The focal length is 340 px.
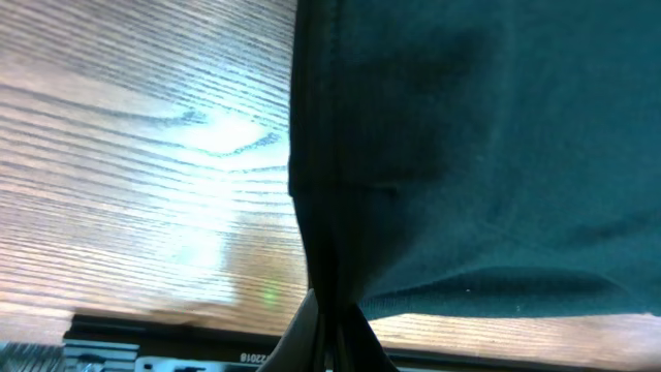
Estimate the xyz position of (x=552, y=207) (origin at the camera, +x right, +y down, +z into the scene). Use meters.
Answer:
(0.137, 0.013, 0.206)

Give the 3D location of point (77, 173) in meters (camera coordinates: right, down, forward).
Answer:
(-0.132, -0.007, 0.173)

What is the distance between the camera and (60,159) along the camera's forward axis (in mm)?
166

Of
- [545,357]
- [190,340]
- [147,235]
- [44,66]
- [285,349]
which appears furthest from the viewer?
[545,357]

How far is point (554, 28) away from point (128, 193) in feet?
0.731

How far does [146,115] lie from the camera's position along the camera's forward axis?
0.155m

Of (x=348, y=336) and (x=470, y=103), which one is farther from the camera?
(x=470, y=103)

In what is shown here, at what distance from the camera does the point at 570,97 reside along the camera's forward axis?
6.36 inches

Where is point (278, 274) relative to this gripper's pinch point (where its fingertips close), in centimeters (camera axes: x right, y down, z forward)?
(-3.8, 2.9, 14.7)

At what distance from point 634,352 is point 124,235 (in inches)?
21.86

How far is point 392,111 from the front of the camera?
16.2cm

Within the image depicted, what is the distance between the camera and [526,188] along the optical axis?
0.639 ft

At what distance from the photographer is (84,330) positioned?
251 mm

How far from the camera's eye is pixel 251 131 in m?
0.165

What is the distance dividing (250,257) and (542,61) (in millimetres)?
200

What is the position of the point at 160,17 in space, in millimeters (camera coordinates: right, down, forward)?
(-66, -66, 129)

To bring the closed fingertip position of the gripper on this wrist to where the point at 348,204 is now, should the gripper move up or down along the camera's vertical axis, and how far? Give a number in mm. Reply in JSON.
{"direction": "up", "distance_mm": 24}

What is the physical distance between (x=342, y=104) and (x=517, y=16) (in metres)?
0.082

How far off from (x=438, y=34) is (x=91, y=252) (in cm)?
23.7

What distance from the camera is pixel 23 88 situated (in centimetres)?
14.2

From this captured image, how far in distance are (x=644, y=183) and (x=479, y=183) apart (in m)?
0.108

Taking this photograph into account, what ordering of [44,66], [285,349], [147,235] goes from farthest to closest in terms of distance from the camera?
[147,235] → [44,66] → [285,349]

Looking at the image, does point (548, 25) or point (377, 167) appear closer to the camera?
point (548, 25)

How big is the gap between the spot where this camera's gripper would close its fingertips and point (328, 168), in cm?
9.4

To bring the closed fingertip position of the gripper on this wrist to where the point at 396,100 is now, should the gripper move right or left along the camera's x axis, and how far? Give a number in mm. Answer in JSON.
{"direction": "right", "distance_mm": 31}

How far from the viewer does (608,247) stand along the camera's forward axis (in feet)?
0.785

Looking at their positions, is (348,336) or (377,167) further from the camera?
(377,167)
